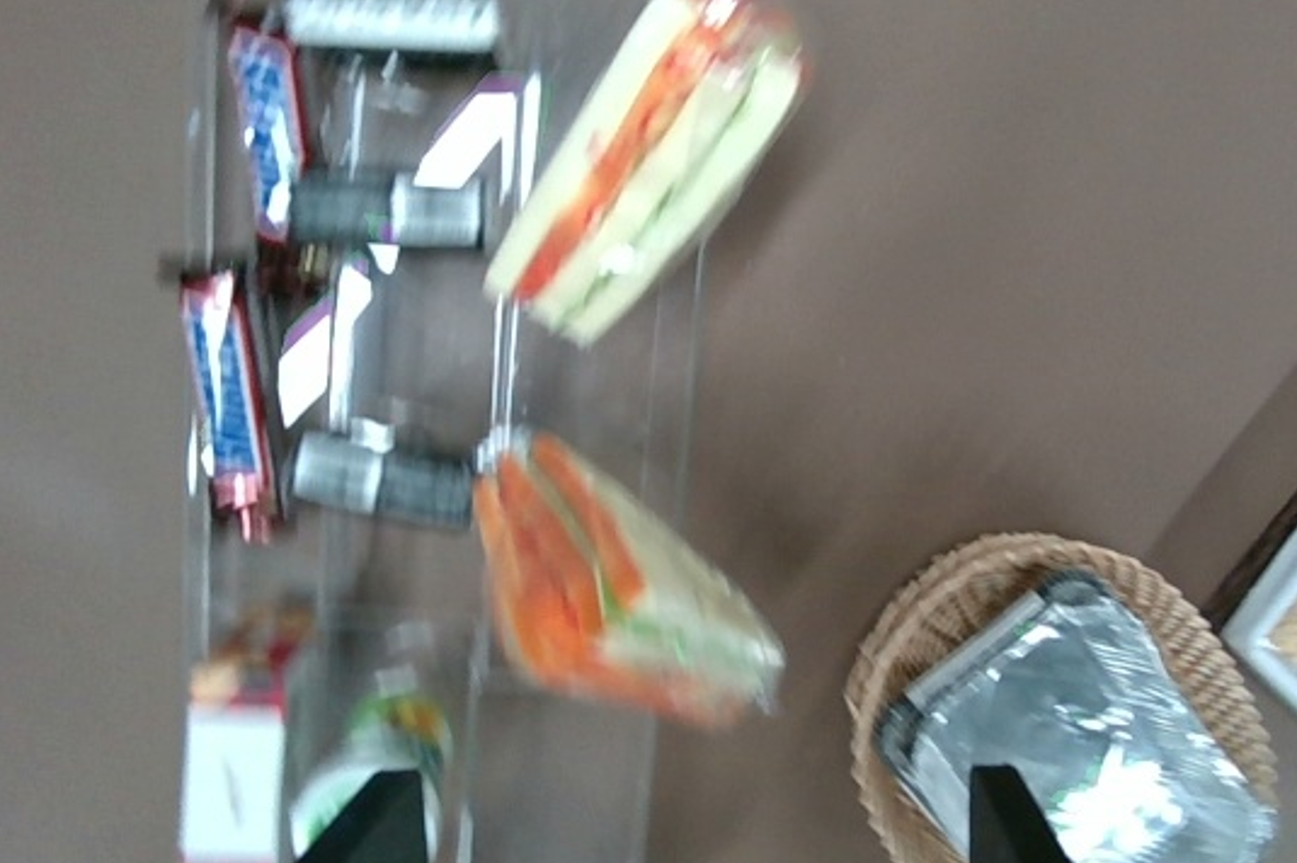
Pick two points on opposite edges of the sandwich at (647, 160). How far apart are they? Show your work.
True size ≈ 5.6 cm
Edge pixels: (578, 116), (723, 209)
Size in the image = √((723 − 578)² + (209 − 116)²) = 172 px
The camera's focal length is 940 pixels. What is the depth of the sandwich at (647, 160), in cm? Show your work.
Distance from the camera = focal length × true size ÷ size in the image = 940 × 5.6 ÷ 172 = 30.6 cm
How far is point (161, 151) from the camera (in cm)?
46.9
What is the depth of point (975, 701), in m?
0.532
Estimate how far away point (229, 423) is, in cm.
45.7
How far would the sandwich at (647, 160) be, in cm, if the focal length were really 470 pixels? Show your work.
Distance from the camera = focal length × true size ÷ size in the image = 470 × 5.6 ÷ 172 = 15.3 cm
